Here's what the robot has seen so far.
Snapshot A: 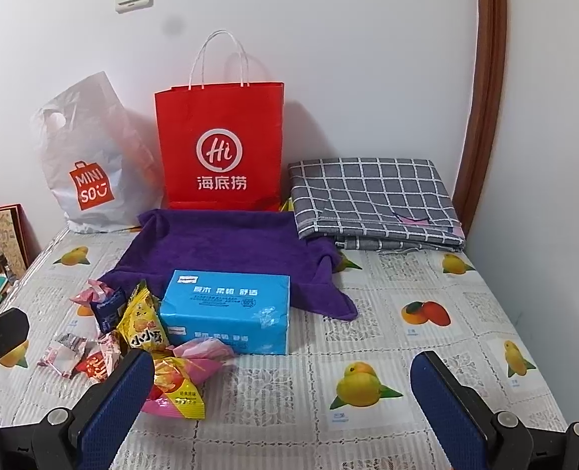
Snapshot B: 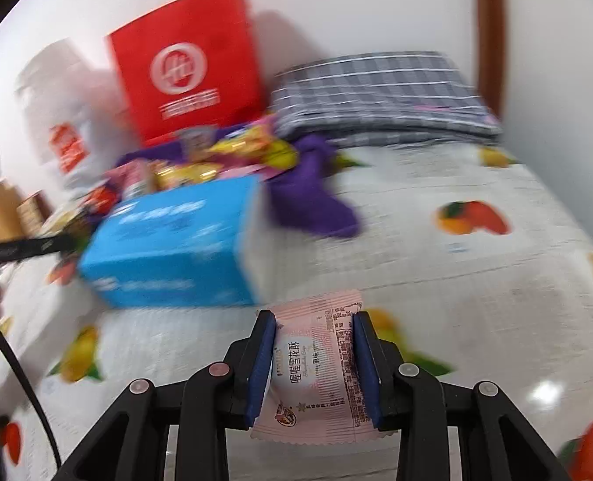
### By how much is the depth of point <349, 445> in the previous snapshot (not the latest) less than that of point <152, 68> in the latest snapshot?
6.5 centimeters

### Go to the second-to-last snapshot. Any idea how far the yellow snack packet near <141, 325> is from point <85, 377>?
11.7 centimeters

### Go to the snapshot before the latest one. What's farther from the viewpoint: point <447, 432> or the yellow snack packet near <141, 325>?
the yellow snack packet near <141, 325>

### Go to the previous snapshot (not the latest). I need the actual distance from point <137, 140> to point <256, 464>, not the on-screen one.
59.0 centimeters

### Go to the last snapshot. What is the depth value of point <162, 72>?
32.7 centimeters

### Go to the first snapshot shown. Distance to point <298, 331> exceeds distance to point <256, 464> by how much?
15.6 centimeters

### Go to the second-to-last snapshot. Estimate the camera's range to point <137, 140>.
55.1 centimeters

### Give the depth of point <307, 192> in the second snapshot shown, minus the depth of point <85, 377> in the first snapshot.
-6.8 centimeters

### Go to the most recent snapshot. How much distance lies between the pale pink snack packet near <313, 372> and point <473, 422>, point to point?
6.3 centimeters

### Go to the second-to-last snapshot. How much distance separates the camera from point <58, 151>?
45.8 centimeters

